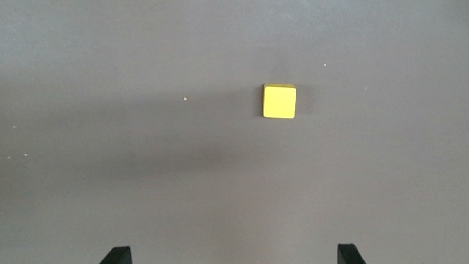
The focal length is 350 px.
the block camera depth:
0.55 metres.
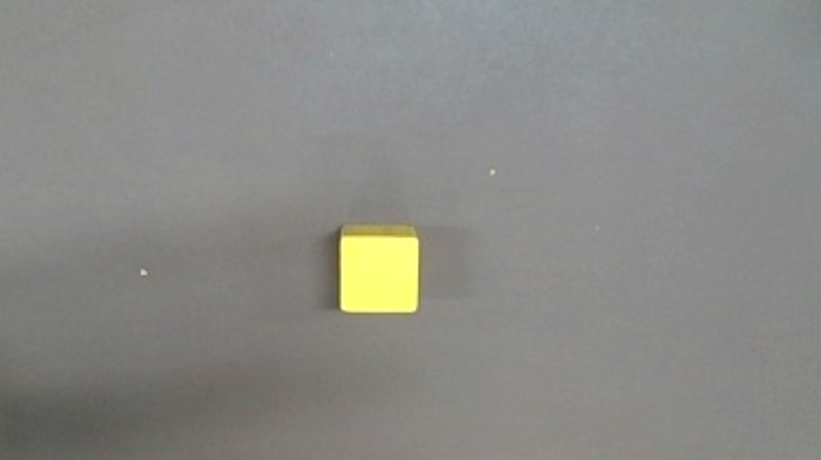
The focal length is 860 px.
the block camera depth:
0.54 metres.
